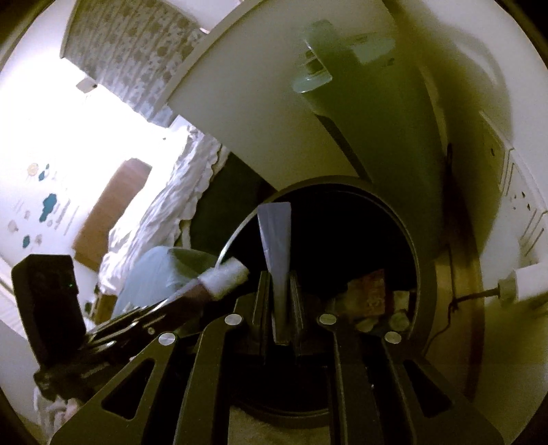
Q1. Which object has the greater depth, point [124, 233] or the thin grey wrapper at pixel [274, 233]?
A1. It's point [124, 233].

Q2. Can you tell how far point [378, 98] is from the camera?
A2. It's roughly 0.199 metres from the lens.

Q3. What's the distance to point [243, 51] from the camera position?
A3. Roughly 0.322 metres from the viewpoint.

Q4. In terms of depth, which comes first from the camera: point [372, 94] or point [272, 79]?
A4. Point [372, 94] is nearer.

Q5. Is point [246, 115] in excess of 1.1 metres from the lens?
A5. no

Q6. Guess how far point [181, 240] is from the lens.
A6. It's 0.727 metres away.

